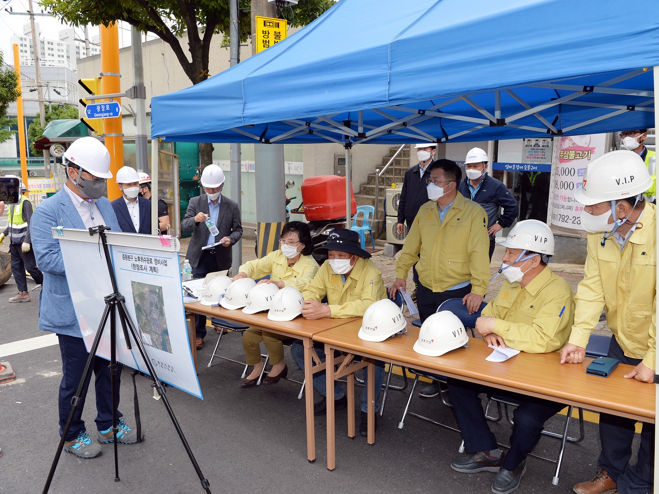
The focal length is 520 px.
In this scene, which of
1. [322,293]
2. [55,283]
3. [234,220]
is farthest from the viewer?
[234,220]

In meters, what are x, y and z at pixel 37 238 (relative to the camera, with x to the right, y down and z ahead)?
(-1.86, -0.05, 3.37)

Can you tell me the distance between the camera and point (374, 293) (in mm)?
3959

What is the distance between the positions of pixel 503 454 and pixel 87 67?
23.1m

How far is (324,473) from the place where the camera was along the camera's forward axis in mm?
3444

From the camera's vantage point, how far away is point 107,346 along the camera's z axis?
10.6ft

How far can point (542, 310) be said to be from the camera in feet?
9.98

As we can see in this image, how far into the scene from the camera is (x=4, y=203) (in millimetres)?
2879

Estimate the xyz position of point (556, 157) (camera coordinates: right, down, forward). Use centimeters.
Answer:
(381, -150, 865)

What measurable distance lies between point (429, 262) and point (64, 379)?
287 cm

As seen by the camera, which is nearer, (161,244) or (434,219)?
(161,244)

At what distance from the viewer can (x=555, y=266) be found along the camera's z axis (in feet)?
27.2

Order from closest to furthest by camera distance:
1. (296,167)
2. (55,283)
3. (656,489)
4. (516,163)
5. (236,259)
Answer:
(656,489), (55,283), (236,259), (516,163), (296,167)

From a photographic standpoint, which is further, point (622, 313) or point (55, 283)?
point (55, 283)

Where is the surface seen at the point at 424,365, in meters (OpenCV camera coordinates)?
(0.52, 0.66, 2.86)

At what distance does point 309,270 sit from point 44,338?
3780 millimetres

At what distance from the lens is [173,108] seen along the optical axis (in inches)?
161

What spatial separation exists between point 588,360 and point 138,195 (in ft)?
16.4

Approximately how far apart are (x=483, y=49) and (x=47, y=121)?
54.3 meters

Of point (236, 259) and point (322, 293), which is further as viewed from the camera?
point (236, 259)

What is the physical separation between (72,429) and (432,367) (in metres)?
2.59

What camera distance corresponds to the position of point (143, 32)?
833 centimetres

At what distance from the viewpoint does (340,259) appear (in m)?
4.01
